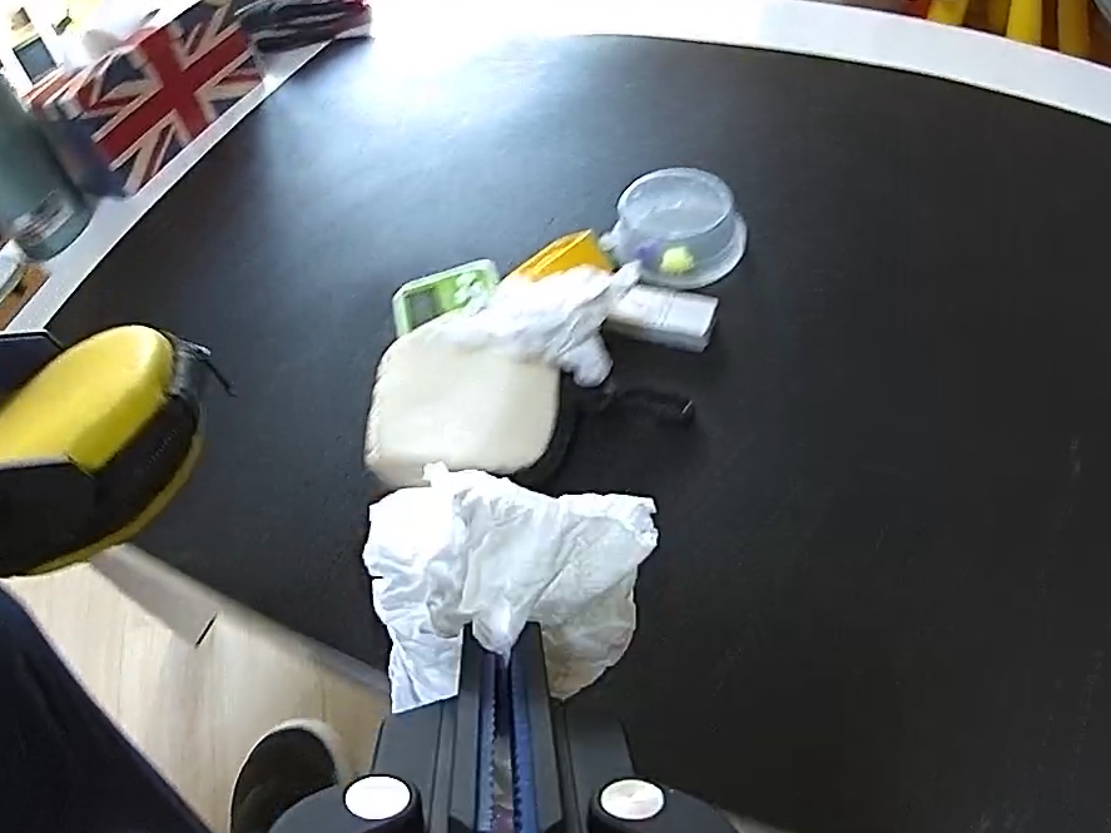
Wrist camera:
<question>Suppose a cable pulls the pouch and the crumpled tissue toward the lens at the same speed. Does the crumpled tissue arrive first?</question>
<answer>yes</answer>
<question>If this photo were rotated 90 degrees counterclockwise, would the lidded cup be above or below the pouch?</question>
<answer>above</answer>
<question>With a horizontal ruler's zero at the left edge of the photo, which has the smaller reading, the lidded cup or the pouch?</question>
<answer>the pouch</answer>
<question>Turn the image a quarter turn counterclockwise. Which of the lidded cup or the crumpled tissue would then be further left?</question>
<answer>the lidded cup</answer>
